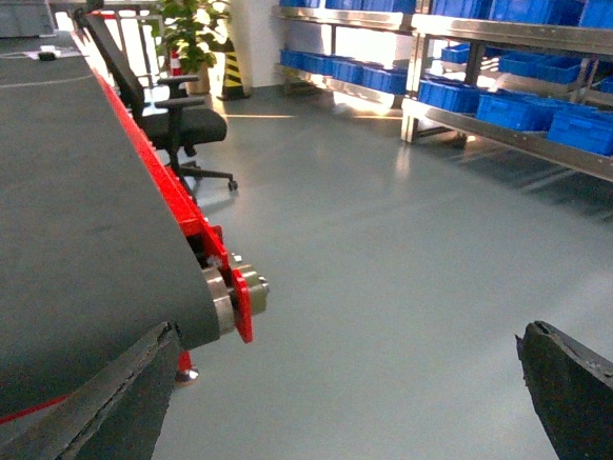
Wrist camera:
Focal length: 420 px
Prompt: camera-to-spot at (x=2, y=246) minus camera-to-spot at (x=590, y=440), in m?
Response: 0.46 m.

Prompt: Distance of the spot at (x=127, y=90) from the lens, in m?
Response: 2.00 m.

Prompt: Determine whether the spot at (x=94, y=92) is positioned at a distance of less than 3 m from the camera. Yes or no?
Response: Yes.

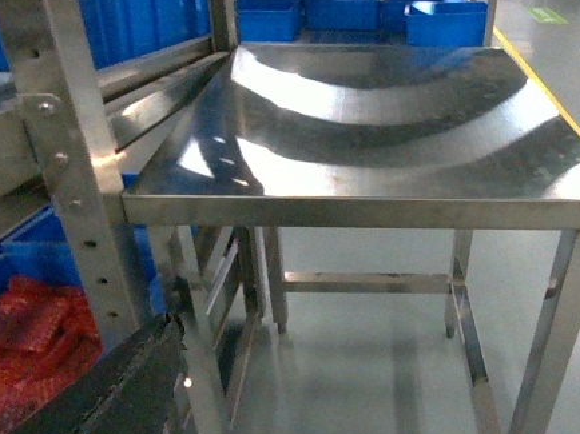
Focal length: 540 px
Prompt: camera-to-spot at (x=459, y=362) minus camera-to-steel table near (x=377, y=130), in m?
Response: 0.65 m.

Prompt: Distance of the spot at (x=163, y=351) from the lens, in m?
Response: 0.09 m.

Prompt: Determine whether the spot at (x=58, y=195) is positioned at a distance of less than 1.1 m from the camera. Yes or no?
Response: Yes.

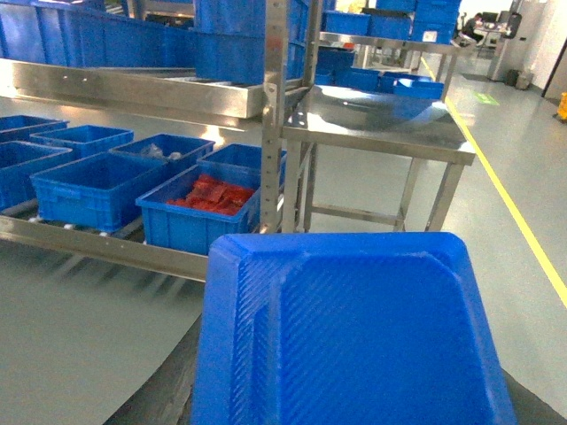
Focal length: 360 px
Prompt: camera-to-spot at (x=205, y=78) minus camera-to-spot at (x=266, y=200), in m?
Response: 0.18 m.

Prompt: Distance of the bottom shelf near (x=107, y=251) from the lens, in m?
Response: 1.23 m.

Prompt: Determine whether the spot at (x=431, y=110) is positioned at a distance of less than 1 m from the camera. Yes or no?
Response: No.

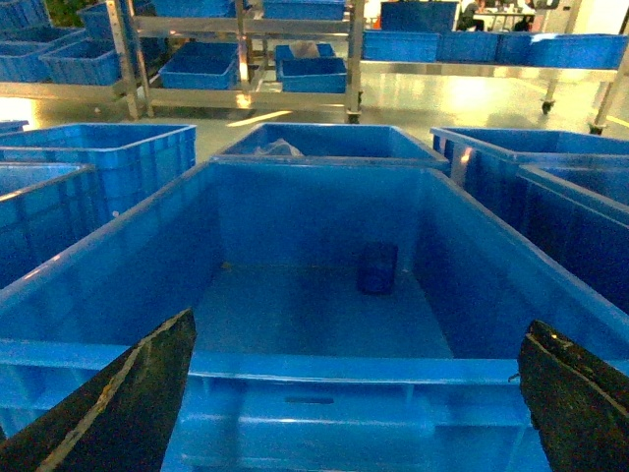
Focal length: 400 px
Prompt: camera-to-spot at (x=538, y=189) minus camera-to-spot at (x=457, y=391), in m?
Response: 0.34 m.

Prompt: Distance of the spot at (x=56, y=300) from the lens, in m?
Response: 0.23 m.

Prompt: Determine whether the spot at (x=371, y=275) is positioned at a distance of less than 0.2 m from the camera. Yes or no?
Response: No.

